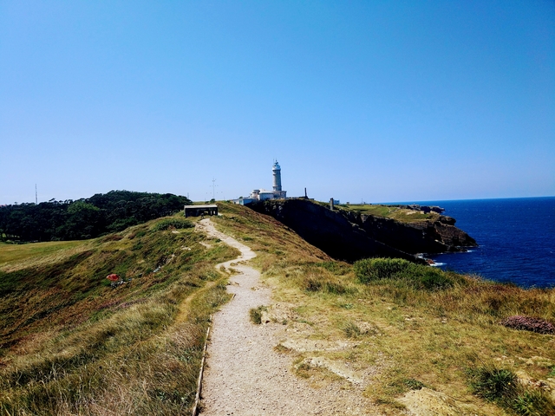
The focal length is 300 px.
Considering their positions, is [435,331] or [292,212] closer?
[435,331]

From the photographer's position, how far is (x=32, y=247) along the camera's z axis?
64.0 metres

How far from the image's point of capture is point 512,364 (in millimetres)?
7395

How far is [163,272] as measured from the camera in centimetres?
2777

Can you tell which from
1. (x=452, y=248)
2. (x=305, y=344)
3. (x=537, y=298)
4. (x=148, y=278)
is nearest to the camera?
(x=305, y=344)

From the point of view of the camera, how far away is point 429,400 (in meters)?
6.15

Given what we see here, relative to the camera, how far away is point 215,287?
1756cm

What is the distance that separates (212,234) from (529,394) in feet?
117

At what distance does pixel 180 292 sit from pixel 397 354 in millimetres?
12495

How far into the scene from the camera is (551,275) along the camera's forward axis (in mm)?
45250

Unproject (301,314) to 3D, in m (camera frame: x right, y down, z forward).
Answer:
(0.99, 4.39, 12.27)

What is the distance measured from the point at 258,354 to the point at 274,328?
2.01 meters

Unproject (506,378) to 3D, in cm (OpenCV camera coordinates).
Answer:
(502, 373, 650)

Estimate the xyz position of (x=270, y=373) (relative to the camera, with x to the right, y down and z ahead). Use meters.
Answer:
(-0.17, 4.45, 7.95)

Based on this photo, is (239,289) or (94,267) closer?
(239,289)

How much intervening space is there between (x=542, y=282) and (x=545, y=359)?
153ft

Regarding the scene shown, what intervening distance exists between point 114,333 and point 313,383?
9689mm

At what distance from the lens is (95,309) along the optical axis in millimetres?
23000

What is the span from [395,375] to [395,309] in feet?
16.5

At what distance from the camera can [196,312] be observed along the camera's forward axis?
44.2 ft

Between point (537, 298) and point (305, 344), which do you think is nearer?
point (305, 344)

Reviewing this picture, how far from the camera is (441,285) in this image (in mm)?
14617

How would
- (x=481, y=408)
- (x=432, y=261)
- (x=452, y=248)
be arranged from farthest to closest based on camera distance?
(x=452, y=248)
(x=432, y=261)
(x=481, y=408)
